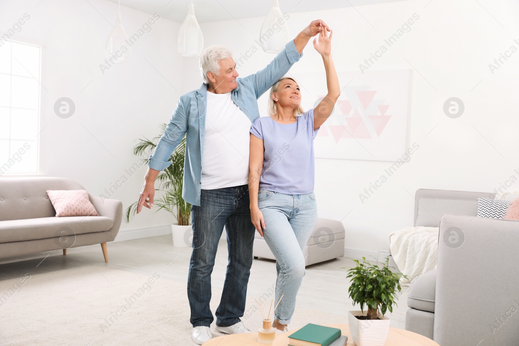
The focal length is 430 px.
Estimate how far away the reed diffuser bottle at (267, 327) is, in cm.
144.8
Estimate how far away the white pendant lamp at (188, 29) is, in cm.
312.9
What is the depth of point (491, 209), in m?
3.78
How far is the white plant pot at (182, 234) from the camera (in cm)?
508.6
